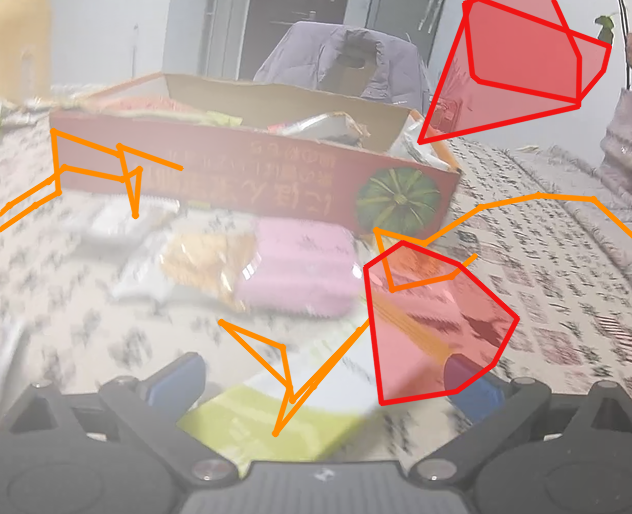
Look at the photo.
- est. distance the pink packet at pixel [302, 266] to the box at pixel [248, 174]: 8.9 cm
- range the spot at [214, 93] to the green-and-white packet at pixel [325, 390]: 42.0 cm
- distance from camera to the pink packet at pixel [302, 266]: 20.9 cm
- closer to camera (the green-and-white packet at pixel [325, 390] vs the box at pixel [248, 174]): The green-and-white packet
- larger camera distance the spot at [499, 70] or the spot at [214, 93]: The spot at [499, 70]
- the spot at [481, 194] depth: 43.4 cm
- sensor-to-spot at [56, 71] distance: 232.4 cm
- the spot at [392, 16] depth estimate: 254.6 cm
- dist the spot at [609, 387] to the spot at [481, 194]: 40.3 cm
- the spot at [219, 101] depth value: 44.2 cm
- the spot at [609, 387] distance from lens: 6.9 cm
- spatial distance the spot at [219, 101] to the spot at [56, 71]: 305.7 cm
